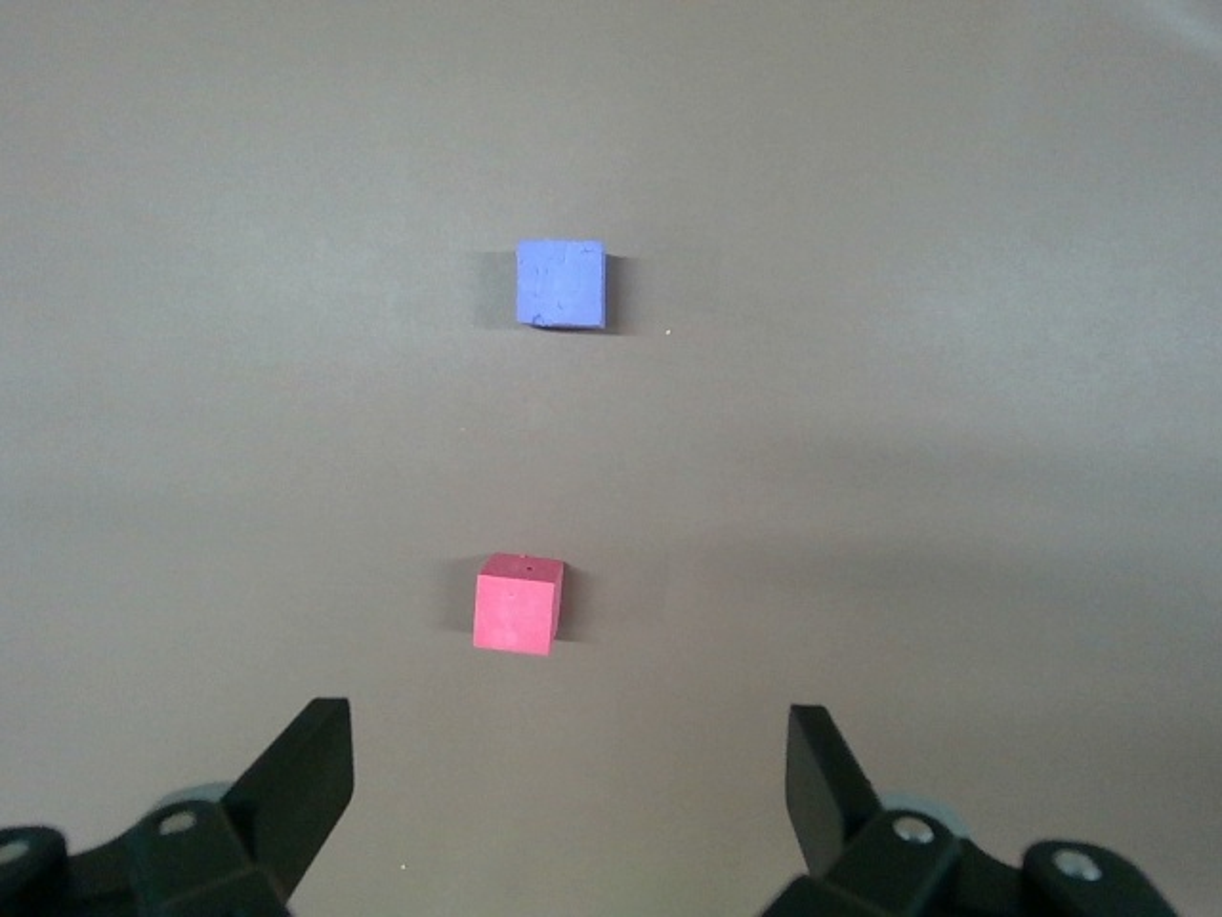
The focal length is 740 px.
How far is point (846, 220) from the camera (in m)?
0.570
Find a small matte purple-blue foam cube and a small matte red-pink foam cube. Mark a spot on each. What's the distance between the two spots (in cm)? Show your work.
Small matte purple-blue foam cube: at (562, 285), depth: about 52.6 cm
Small matte red-pink foam cube: at (518, 606), depth: about 56.8 cm
Difference across the image: about 23.9 cm
Depth difference = 56.8 - 52.6 = 4.2 cm
Distance = sqrt(difference across the image^2 + depth difference^2) = sqrt(23.9^2 + 4.2^2) = 24.3 cm
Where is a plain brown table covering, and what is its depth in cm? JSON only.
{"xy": [955, 383], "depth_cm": 58.6}
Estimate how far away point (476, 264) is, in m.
0.584
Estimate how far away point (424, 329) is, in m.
0.593
